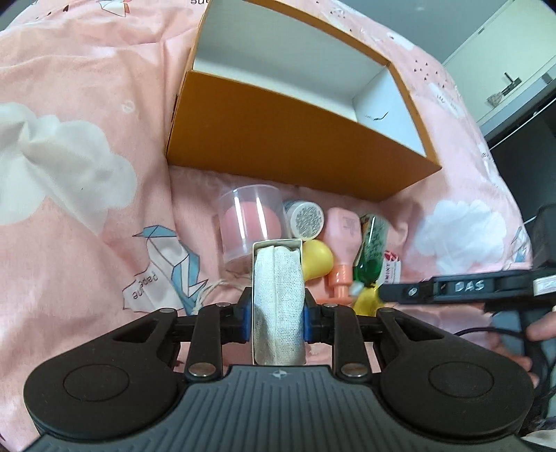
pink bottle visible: yes
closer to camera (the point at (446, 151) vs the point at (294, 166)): the point at (294, 166)
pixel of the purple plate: purple plate not found
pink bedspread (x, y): (87, 243)
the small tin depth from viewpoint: 127 millimeters
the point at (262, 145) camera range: 222 millimeters
